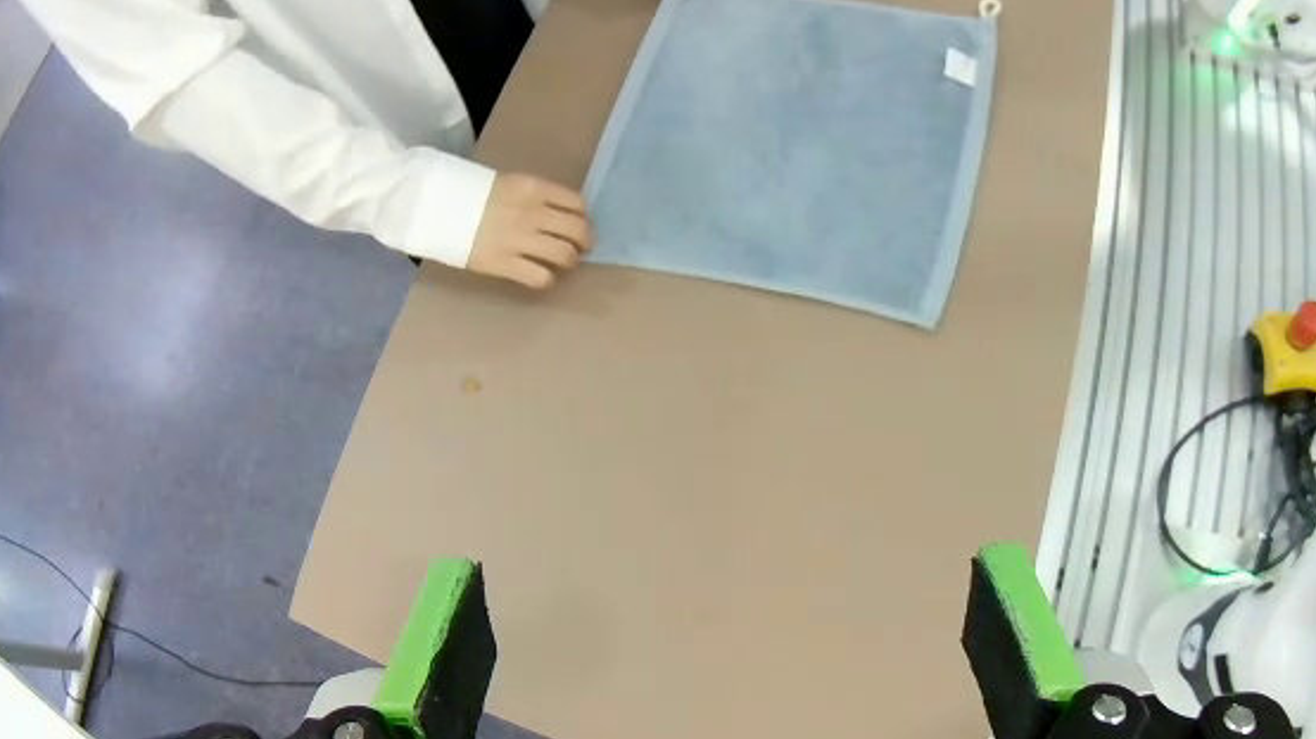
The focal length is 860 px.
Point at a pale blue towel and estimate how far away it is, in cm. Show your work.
Position in the image: (792, 148)
Opposite edges: (618, 105), (977, 177)
Size in the image = √((977 − 618)² + (177 − 105)²) = 366 px
Physical size ≈ 35.2 cm
Depth = focal length × physical size ÷ size in the image = 860 × 35.2 ÷ 366 = 82.7 cm
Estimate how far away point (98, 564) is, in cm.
170.0
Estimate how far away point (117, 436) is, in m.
1.819
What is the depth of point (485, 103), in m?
0.941
